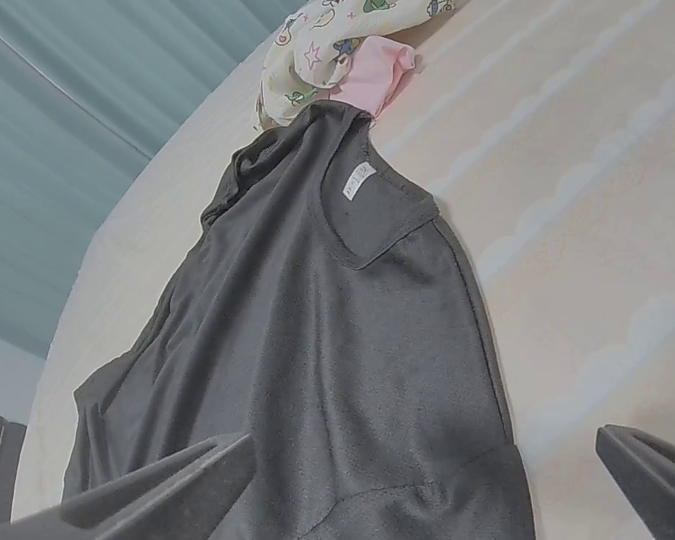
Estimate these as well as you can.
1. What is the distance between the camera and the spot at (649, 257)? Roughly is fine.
12 cm
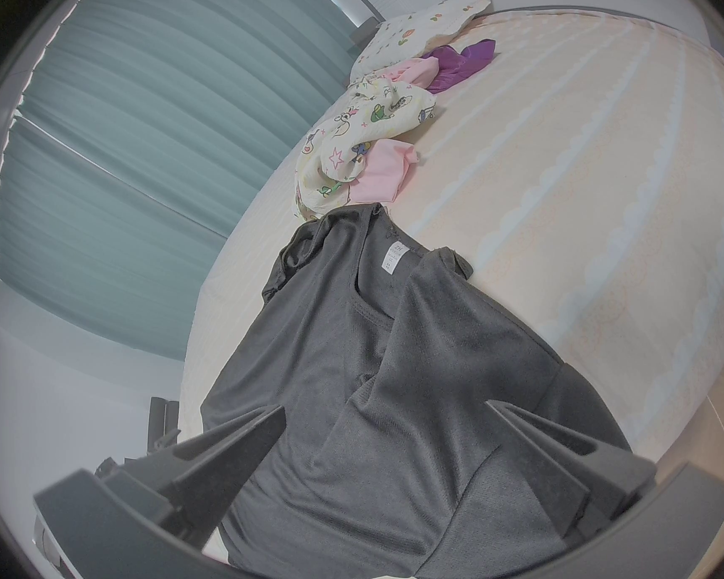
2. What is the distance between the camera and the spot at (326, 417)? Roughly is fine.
18 cm
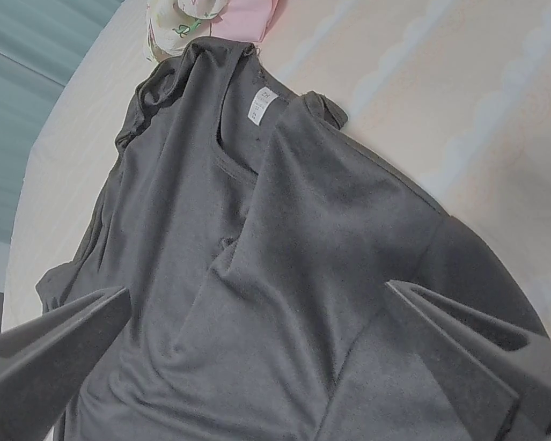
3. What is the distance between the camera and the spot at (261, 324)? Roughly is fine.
17 cm
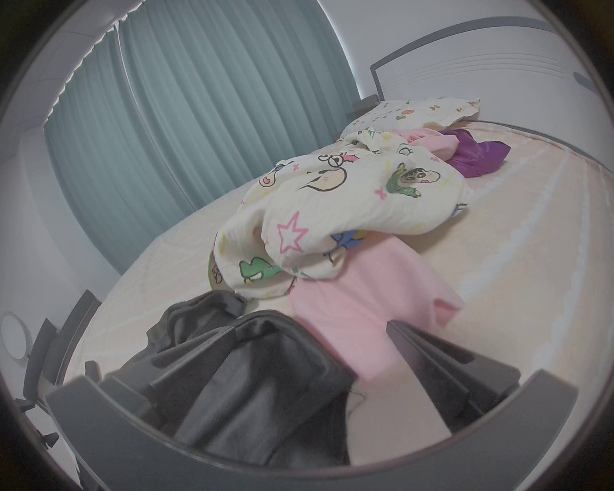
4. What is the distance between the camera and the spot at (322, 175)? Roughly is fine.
11 cm
